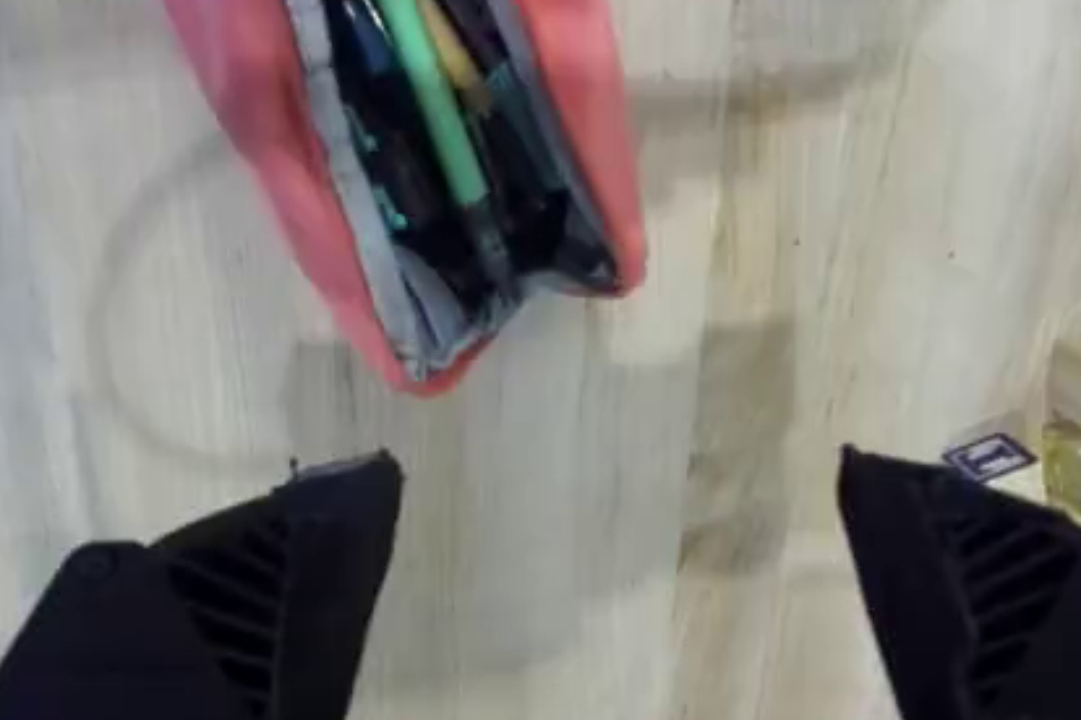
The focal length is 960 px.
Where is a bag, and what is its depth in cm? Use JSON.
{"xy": [426, 241], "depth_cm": 29.4}
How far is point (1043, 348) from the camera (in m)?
0.40
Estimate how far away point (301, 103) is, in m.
0.24
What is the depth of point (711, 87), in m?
0.33
